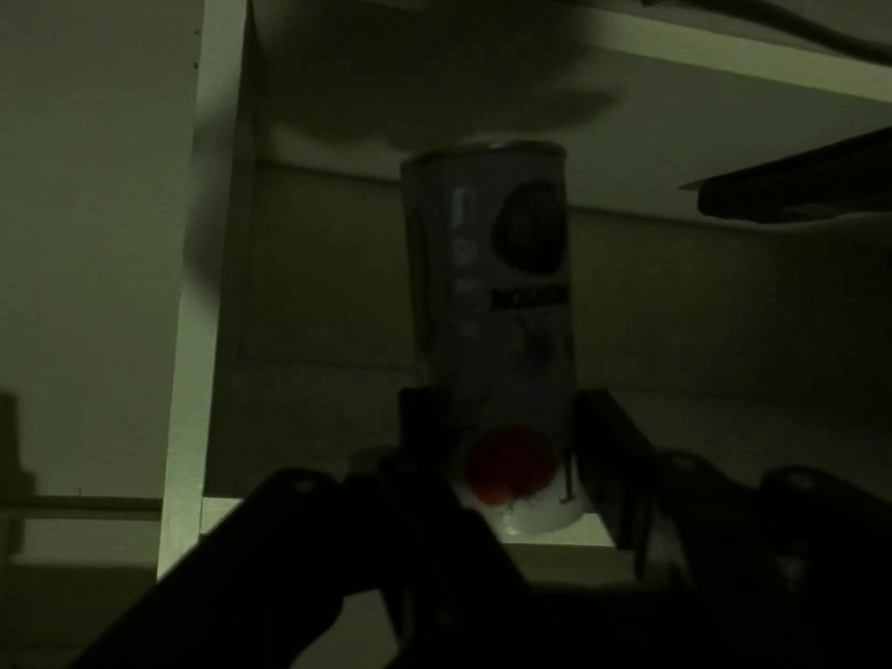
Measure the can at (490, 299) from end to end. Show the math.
True span ≈ 8.8 cm
Endpoints: (481, 144), (504, 532)
Span in the image = √((504 − 481)² + (532 − 144)²) = 389 px
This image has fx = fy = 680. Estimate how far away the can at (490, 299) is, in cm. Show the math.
Distance from the camera = focal length × true span ÷ span in the image = 680 × 8.8 ÷ 389 = 15.4 cm
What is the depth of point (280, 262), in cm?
60.1
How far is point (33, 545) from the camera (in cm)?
58.3
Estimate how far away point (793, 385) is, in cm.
71.8
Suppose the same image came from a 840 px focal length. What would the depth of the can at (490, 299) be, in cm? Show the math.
Distance from the camera = focal length × true span ÷ span in the image = 840 × 8.8 ÷ 389 = 19.0 cm
